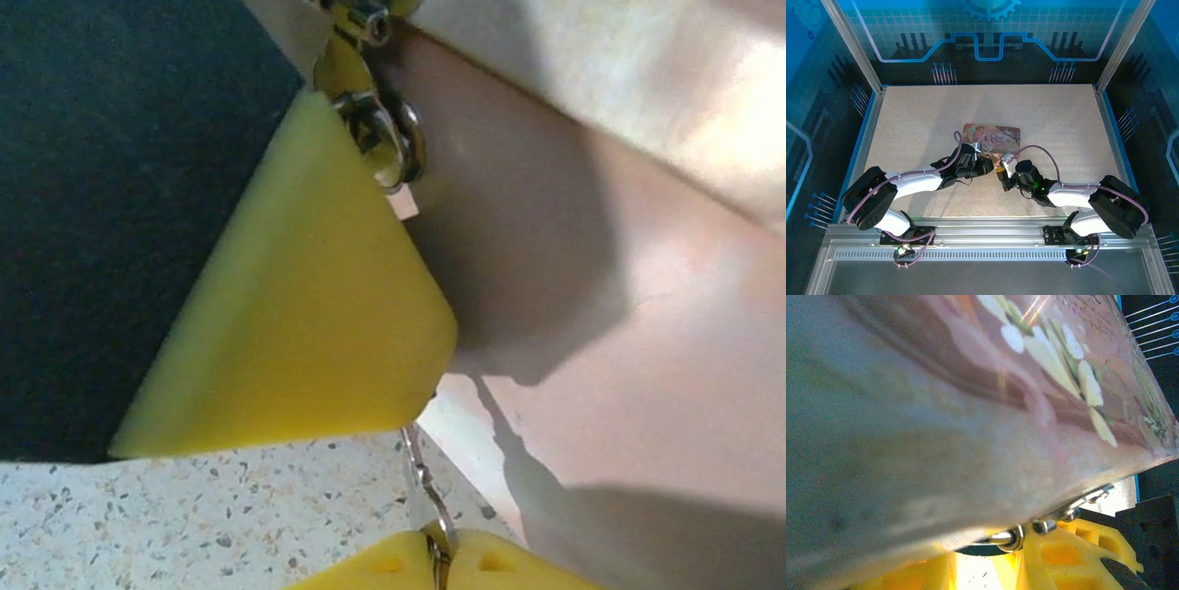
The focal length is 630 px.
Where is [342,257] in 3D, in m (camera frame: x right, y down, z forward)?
(-0.005, -0.004, 0.066)

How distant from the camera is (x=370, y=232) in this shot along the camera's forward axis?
69 millimetres

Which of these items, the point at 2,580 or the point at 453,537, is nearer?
the point at 453,537

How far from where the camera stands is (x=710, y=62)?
56 mm

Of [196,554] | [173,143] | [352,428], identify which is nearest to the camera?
[173,143]

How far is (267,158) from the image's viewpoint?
58 mm

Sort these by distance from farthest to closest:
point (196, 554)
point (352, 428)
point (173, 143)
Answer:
point (196, 554), point (352, 428), point (173, 143)

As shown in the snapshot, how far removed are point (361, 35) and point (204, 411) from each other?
0.057 metres

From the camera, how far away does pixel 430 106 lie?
0.305 ft

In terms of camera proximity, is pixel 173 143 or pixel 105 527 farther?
pixel 105 527

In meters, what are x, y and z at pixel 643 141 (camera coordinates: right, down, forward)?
(0.026, -0.016, 0.064)

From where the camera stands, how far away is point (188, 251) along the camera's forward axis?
55mm

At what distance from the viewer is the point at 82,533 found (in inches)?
6.93

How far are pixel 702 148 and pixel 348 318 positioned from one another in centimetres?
4.0

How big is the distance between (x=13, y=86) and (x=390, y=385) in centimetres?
5.1

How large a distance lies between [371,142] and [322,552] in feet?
0.363

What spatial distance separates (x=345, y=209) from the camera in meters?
0.065

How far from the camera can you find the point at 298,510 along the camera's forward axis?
0.549 ft

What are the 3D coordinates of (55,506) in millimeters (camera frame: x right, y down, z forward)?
(-97, 61, 183)

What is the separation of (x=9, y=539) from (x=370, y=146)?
0.162 metres

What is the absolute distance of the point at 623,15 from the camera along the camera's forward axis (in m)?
0.062

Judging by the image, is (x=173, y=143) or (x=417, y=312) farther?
(x=417, y=312)

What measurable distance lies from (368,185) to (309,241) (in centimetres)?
1.0
